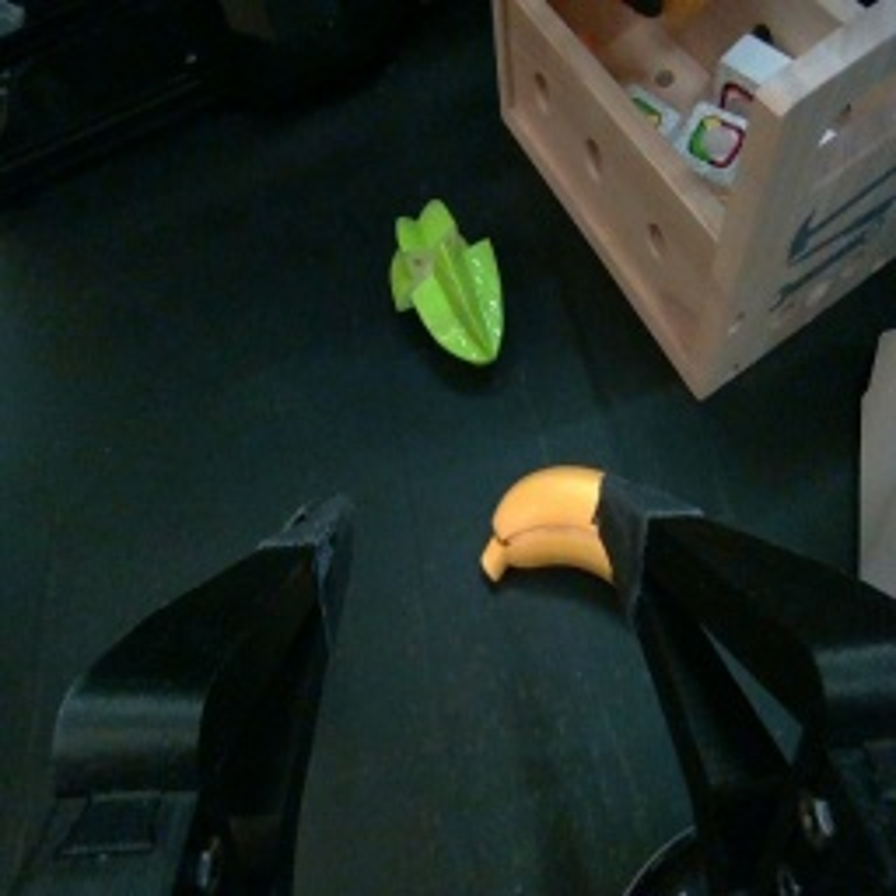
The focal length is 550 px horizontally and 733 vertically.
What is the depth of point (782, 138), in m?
0.182
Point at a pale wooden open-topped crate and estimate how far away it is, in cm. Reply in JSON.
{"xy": [719, 278], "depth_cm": 23.7}
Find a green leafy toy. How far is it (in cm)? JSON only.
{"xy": [453, 285], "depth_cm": 31.0}
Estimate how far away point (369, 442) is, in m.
0.321
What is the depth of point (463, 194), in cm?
38.6
